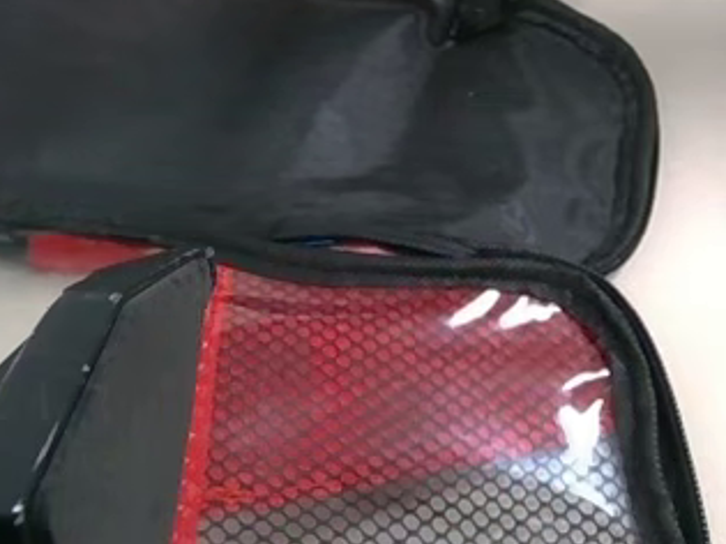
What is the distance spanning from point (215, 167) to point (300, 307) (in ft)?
0.233

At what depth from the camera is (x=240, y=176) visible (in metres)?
0.288

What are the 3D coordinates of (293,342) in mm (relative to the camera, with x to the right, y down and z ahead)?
(-18, 18, 237)

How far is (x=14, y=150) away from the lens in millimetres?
292

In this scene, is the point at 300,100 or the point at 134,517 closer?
the point at 134,517

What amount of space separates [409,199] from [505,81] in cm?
6.5

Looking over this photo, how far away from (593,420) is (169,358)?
0.523ft

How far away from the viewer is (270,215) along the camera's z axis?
0.898ft

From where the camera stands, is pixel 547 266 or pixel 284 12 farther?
pixel 284 12

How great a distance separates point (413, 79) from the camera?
31.5cm

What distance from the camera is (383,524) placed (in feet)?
0.693

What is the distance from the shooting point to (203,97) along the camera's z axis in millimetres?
306

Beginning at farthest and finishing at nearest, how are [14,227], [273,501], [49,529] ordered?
[14,227] → [273,501] → [49,529]

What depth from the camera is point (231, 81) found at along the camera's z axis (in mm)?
310

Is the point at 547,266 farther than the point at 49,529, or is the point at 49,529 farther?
the point at 547,266

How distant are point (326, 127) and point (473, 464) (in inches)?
5.17

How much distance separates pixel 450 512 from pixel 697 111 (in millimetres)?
170

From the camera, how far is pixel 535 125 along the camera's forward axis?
0.299m

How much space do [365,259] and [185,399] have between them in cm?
15.6

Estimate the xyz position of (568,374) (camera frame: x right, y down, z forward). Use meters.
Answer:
(0.053, 0.026, 0.234)

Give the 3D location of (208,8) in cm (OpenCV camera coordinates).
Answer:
(-5.5, -9.3, 31.8)

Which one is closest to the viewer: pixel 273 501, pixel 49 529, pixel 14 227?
pixel 49 529

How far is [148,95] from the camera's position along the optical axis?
0.304 m
